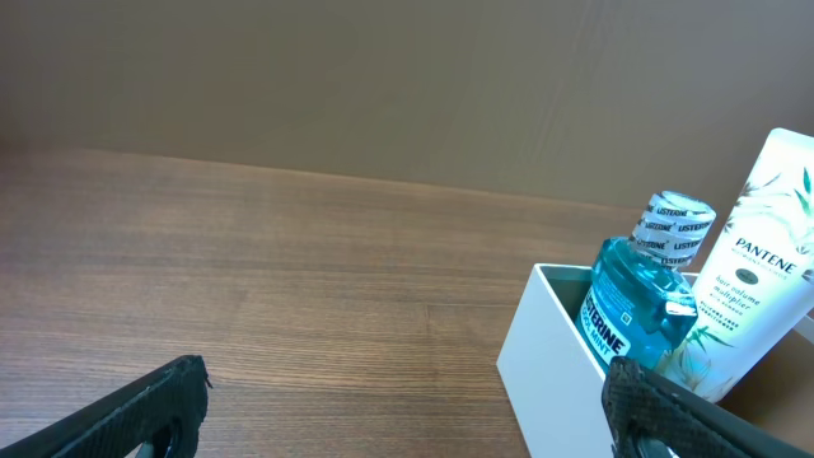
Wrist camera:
**Question:** Which way should the end effector shift to line up with the blue mouthwash bottle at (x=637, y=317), left or right?
[A] left [B] right
**Answer:** [B] right

**Question:** How much more forward travel do the fingers need to be level with the blue mouthwash bottle?
[A] 11 centimeters [B] 7 centimeters
**Answer:** [A] 11 centimeters

**Question:** I need the approach-axis distance from the fingertips to the white Pantene tube.
[A] 14 centimeters [B] 48 centimeters [C] 26 centimeters
**Answer:** [A] 14 centimeters

**Question:** Test item: indicate whether the white Pantene tube is located left or right of the gripper.
[A] left [B] right
**Answer:** [B] right

